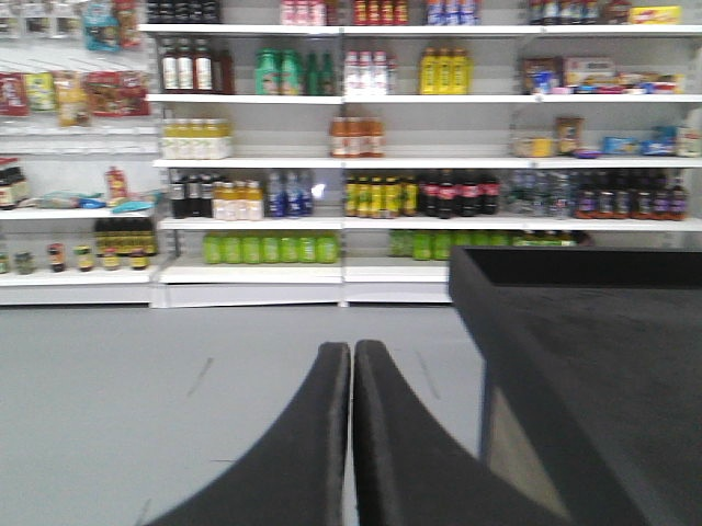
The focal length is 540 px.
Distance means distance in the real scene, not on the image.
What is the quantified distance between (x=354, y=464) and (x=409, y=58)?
275.0 centimetres

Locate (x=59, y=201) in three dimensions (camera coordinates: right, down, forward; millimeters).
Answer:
(-1364, -215, 2589)

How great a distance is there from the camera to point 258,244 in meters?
2.733

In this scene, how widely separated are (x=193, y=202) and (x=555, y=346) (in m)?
2.179

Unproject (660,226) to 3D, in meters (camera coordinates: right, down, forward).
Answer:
(1.485, -0.096, 2.596)

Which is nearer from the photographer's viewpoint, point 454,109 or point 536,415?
point 536,415

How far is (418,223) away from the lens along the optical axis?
2618 mm

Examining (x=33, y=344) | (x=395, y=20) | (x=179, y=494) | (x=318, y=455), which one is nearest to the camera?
(x=318, y=455)

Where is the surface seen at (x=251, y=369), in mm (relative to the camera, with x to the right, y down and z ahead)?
(-364, 466, 2048)

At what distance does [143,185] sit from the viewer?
9.389 feet

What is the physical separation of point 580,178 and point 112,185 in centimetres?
235.9

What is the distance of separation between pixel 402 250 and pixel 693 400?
7.363 feet

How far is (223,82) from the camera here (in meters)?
2.552

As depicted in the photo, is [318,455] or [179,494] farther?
[179,494]

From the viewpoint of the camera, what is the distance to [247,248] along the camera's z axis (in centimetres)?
272.9

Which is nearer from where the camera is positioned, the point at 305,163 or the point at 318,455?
the point at 318,455

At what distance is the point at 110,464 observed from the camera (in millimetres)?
1535

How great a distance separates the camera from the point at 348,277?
2612 mm

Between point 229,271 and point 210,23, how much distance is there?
44.85 inches

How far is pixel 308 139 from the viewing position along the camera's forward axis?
109.76 inches

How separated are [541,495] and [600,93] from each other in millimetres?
2226

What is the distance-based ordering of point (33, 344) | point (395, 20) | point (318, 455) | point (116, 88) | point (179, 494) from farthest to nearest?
point (116, 88) > point (395, 20) > point (33, 344) > point (179, 494) > point (318, 455)

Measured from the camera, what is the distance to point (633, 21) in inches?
96.36
